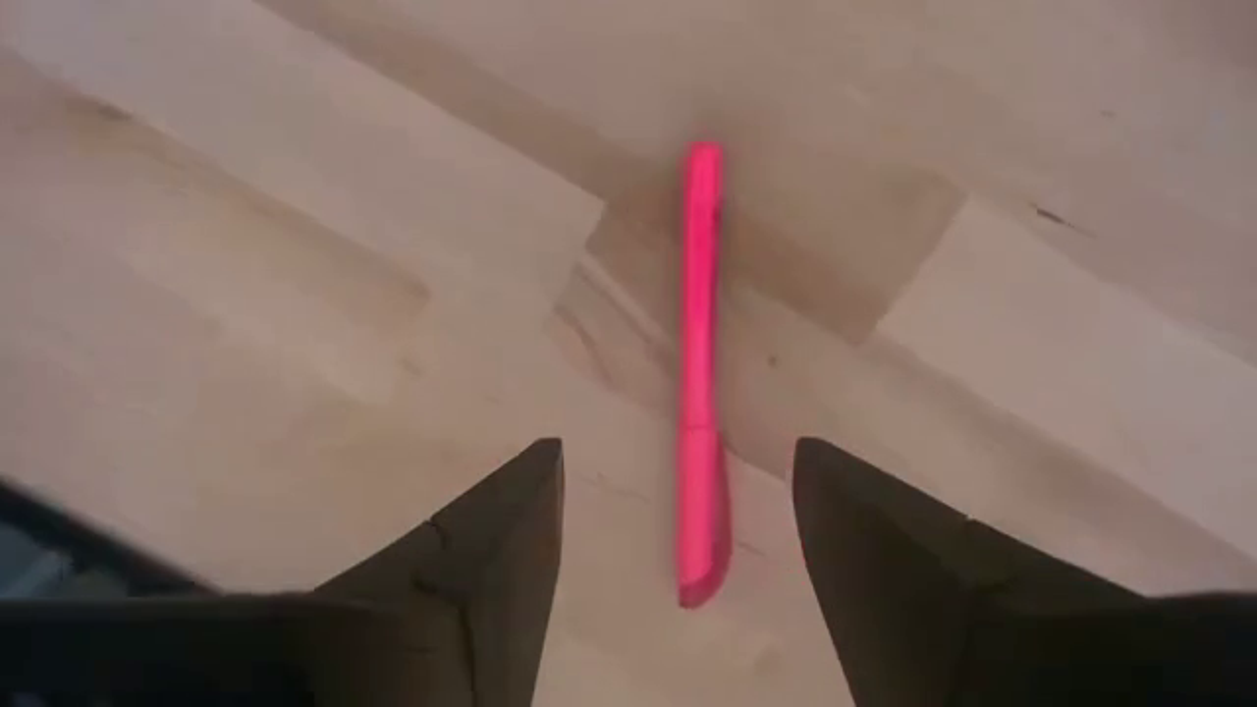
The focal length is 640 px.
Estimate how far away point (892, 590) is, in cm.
7.5
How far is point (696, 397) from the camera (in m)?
0.17
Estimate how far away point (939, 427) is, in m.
0.18
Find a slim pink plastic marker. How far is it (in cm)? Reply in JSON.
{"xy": [704, 543], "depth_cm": 18.9}
